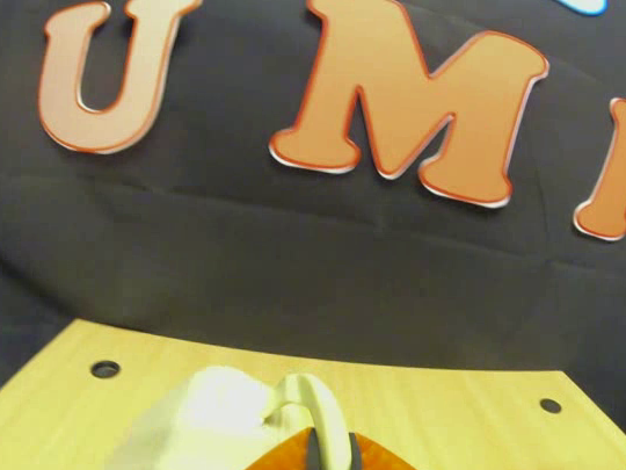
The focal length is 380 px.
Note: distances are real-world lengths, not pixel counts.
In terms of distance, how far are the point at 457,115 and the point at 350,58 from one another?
0.17 meters

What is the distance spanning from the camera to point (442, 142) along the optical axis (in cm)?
48.9

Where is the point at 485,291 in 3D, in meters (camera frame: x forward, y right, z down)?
(0.586, 0.298, 0.106)

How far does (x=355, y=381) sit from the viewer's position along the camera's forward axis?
2.002 ft

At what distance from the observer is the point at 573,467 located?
374 millimetres

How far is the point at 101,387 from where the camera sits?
0.49 m

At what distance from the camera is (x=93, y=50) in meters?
0.46

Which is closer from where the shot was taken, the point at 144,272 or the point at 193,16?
the point at 193,16

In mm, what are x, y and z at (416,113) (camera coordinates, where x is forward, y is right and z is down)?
(475, 139, -194)

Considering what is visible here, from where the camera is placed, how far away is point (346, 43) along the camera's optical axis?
444 mm

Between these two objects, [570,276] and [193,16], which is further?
[570,276]

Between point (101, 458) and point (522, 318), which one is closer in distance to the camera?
point (101, 458)

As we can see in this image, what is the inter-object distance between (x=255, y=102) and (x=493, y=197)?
1.250 ft

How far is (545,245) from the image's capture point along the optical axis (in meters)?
0.55

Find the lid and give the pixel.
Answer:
[151, 454]

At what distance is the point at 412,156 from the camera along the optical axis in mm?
499

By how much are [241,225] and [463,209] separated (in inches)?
13.29

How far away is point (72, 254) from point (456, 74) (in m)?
0.72
